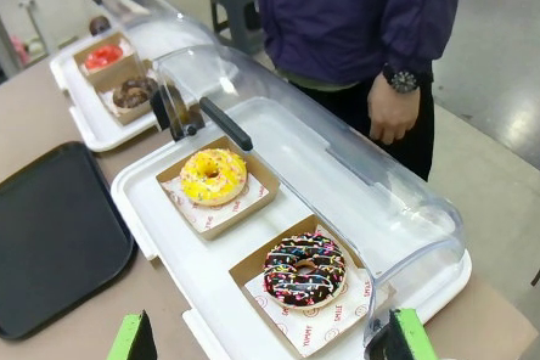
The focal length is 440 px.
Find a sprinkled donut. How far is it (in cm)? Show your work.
Position in the image: (304, 273)
Opposite edges: (264, 271), (344, 271)
Size in the image = 344 − 264 = 80 px
Real size ≈ 9.0 cm
Depth = focal length × real size ÷ size in the image = 440 × 9.0 ÷ 80 = 49.5 cm
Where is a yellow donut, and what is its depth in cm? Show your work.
Position in the image: (213, 178)
Opposite edges: (180, 178), (246, 178)
Size in the image = 246 − 180 = 66 px
Real size ≈ 9.5 cm
Depth = focal length × real size ÷ size in the image = 440 × 9.5 ÷ 66 = 63.3 cm
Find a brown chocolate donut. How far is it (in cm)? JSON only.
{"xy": [134, 93], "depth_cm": 78.5}
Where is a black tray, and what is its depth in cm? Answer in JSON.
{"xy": [52, 240], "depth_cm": 60.5}
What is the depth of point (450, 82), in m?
2.135
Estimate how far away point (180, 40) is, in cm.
64.5
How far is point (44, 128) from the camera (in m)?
0.806
